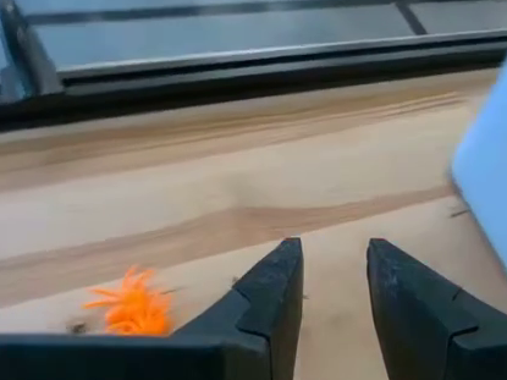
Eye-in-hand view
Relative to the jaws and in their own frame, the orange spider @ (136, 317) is 80 millimeters to the left, 51 millimeters down and 41 millimeters forward.
